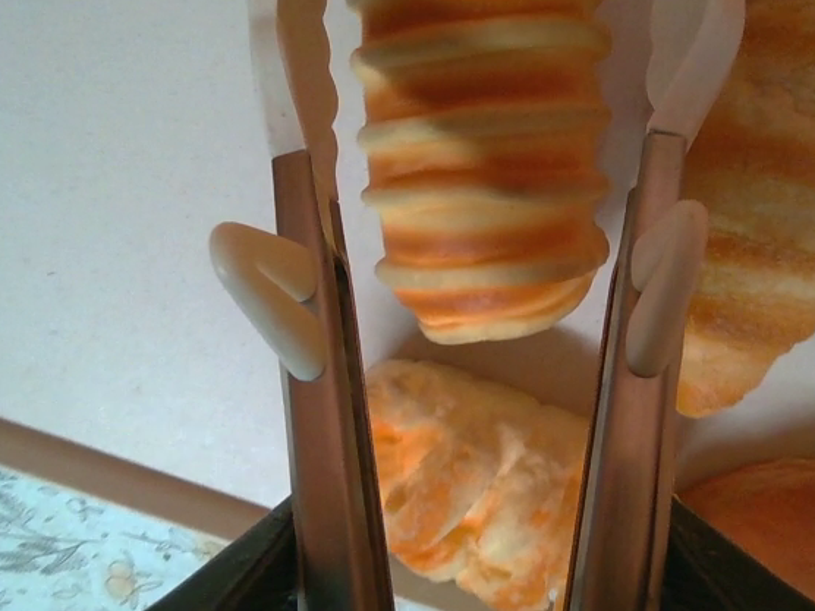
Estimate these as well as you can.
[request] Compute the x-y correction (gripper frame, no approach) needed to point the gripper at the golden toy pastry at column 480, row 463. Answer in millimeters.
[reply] You'd move 2 mm to the right and 30 mm down.
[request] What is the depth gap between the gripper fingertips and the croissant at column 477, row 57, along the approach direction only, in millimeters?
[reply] The croissant at column 477, row 57: 67 mm.
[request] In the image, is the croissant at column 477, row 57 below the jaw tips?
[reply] No.
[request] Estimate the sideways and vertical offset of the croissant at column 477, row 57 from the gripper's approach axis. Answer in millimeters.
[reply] To line the gripper up with the croissant at column 477, row 57 in its own frame, it should move 1 mm to the right and 68 mm up.
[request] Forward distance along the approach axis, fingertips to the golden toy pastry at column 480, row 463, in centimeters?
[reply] About 4.7 cm, forward only.
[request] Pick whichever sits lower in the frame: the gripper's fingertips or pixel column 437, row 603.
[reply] Pixel column 437, row 603 is lower in the frame.
